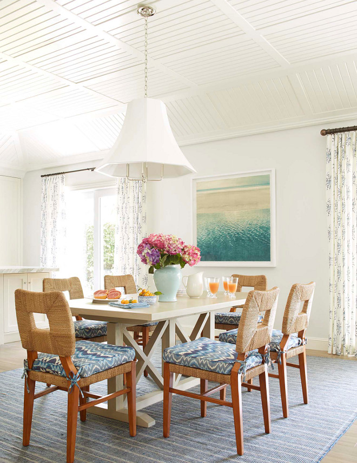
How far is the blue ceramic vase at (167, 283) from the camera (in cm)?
309.4
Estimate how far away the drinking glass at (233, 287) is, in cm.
337.7
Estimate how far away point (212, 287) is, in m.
3.29
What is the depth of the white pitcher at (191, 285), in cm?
324.2
